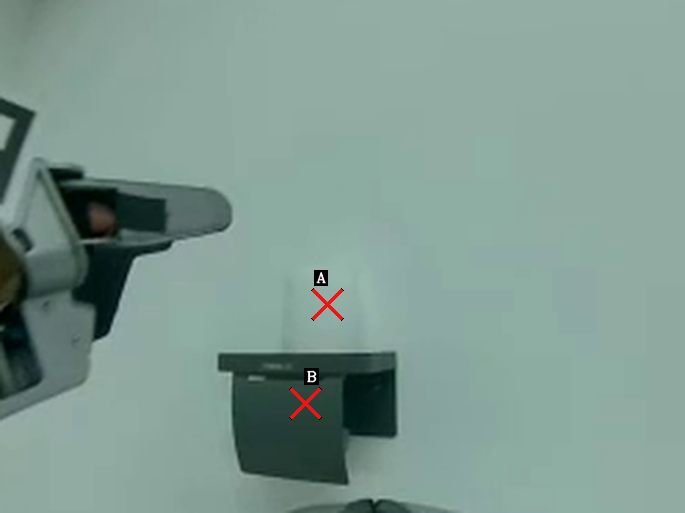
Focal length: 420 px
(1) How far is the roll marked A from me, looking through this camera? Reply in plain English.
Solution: The z-distance from the camera to the roll marked A is 45.0 cm.
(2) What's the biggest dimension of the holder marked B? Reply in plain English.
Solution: At full length, the holder marked B measures close to 17.4 cm.
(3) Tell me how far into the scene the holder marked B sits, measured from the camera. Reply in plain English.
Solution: Seen from the camera, the holder marked B lies at a depth of 38.6 cm.
